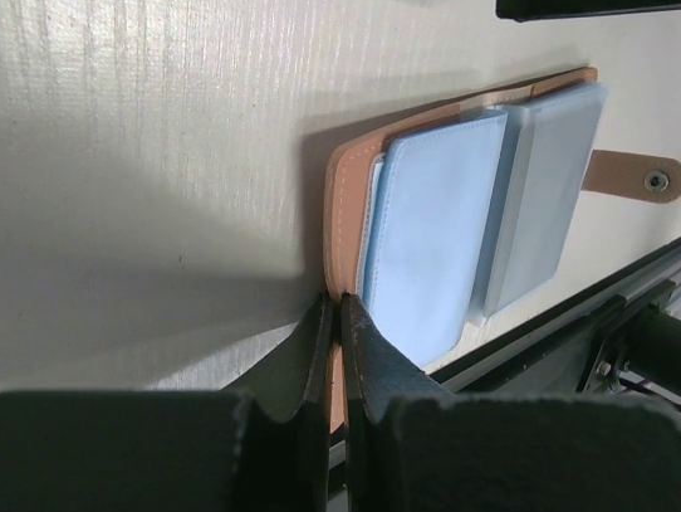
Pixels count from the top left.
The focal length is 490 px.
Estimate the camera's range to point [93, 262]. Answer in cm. 9.7 centimeters
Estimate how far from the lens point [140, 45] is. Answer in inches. 3.4 inches
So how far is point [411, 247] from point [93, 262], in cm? 9.1 centimeters
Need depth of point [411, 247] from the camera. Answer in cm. 15.4 centimeters
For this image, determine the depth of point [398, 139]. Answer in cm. 13.4 centimeters
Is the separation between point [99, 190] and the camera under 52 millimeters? nope
